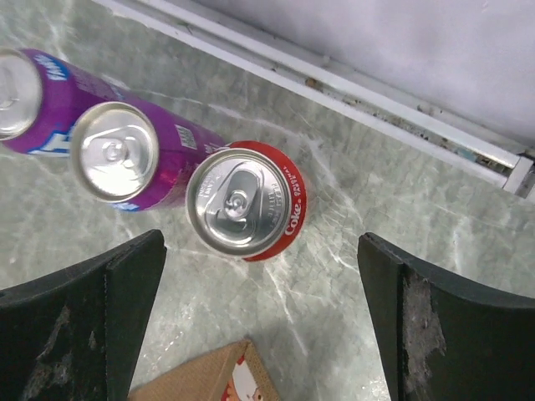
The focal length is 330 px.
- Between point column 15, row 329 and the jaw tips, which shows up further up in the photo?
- the jaw tips
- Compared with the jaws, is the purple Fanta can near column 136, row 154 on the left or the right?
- left
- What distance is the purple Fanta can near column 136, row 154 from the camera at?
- 174 millimeters
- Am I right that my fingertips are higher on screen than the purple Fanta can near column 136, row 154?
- no
